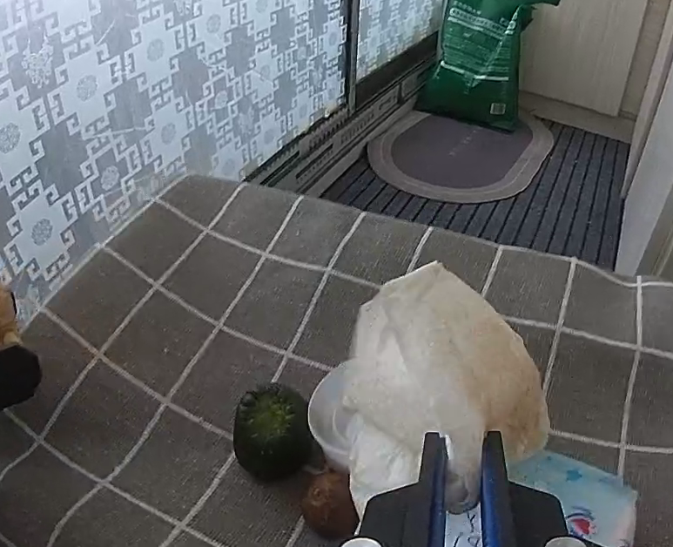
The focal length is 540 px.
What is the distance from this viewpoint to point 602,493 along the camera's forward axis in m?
0.129

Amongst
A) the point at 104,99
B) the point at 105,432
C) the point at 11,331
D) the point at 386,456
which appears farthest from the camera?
the point at 104,99

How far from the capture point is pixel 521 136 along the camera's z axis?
1.274 metres

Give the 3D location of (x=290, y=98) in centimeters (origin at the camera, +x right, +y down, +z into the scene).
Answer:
(-9.1, -30.6, 91.2)

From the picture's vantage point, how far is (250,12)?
28.49 inches

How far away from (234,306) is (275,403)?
6.6 centimetres

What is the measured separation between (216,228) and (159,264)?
1.33 inches

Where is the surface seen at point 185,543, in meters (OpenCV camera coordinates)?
(-0.049, 0.078, 0.141)

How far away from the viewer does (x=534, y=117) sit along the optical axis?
1.365m

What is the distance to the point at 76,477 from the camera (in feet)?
0.509

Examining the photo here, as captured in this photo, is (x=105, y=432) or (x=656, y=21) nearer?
(x=105, y=432)

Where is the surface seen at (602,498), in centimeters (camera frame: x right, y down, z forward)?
(7.3, 6.4, 12.8)

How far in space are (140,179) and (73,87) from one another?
17.3 cm

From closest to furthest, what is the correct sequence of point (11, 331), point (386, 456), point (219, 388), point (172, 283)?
point (386, 456) < point (11, 331) < point (219, 388) < point (172, 283)

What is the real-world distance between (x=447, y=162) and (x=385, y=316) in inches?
42.41

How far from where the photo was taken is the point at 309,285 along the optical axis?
22.4 centimetres

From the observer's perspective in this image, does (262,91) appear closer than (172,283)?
No

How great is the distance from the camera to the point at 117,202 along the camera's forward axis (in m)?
0.634

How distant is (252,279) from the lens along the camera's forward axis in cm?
23.1

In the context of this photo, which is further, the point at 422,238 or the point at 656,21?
the point at 656,21

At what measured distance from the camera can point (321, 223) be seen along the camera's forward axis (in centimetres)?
24.4

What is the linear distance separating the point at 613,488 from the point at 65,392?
7.40 inches

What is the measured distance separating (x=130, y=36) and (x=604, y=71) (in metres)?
1.144
